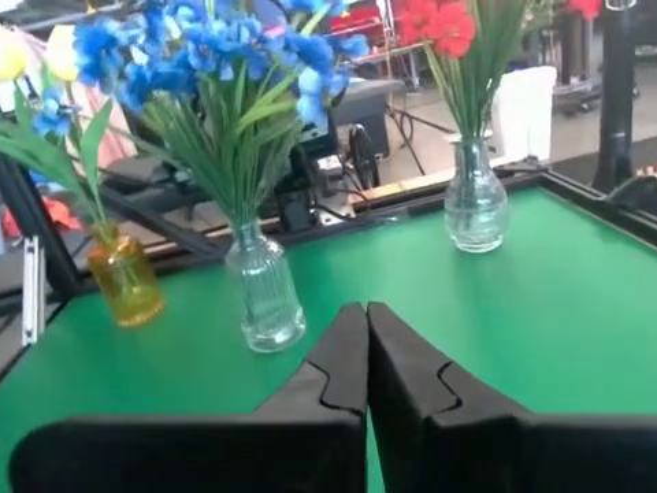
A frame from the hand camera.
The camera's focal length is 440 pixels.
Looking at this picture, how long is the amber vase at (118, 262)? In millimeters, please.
Around 127 mm, longest side.
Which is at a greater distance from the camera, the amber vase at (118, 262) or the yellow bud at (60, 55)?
The more distant is the amber vase.
